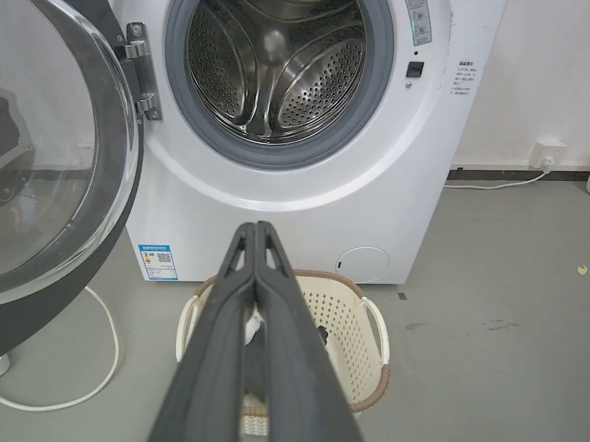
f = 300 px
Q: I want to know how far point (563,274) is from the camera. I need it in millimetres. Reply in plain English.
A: I'd estimate 813 mm.
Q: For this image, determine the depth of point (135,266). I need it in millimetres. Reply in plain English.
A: I'd estimate 743 mm.
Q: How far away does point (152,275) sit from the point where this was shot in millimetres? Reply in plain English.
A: Roughly 657 mm from the viewpoint.
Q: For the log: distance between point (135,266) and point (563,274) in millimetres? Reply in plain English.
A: 1104 mm or so.
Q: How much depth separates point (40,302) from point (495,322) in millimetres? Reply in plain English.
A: 366 mm.
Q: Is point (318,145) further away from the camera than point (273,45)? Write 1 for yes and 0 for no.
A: 0
